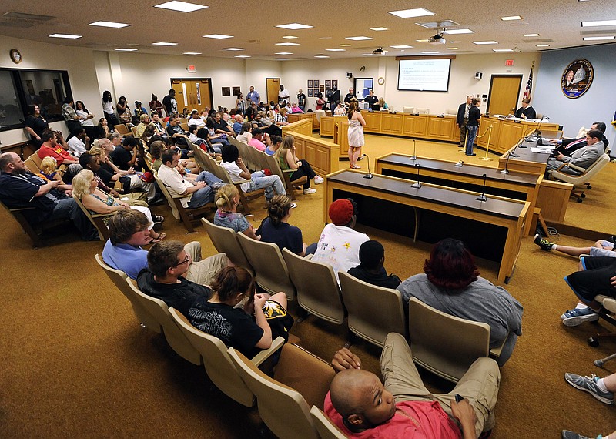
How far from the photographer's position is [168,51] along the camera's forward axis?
1165 cm

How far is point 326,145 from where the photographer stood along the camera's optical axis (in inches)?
268

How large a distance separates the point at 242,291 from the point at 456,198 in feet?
9.06

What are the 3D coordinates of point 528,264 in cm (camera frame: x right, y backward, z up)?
(238, -384, -49)

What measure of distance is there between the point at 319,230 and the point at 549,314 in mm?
2665

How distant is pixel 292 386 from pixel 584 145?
694cm

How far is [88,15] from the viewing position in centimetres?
499

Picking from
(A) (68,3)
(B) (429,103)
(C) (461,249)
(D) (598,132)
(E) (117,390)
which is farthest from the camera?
(B) (429,103)

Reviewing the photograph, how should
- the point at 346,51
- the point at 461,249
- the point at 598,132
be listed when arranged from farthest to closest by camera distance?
the point at 346,51 → the point at 598,132 → the point at 461,249

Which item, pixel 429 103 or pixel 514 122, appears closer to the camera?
pixel 514 122

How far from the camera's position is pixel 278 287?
282cm

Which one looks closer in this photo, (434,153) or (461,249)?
(461,249)

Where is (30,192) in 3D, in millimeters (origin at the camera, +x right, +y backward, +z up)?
(-3072, -3936, 303)

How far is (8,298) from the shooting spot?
3.29 m

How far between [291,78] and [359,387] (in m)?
19.3

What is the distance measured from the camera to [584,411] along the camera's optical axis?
211 cm

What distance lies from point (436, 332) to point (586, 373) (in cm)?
135

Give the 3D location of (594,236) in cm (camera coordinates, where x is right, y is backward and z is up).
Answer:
(364, -451, -22)

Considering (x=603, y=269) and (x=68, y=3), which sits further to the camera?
(x=68, y=3)

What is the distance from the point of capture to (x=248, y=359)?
173 centimetres

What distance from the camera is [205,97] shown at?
1578 cm

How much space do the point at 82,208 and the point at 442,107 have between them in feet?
44.4

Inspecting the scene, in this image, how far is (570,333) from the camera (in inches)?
109
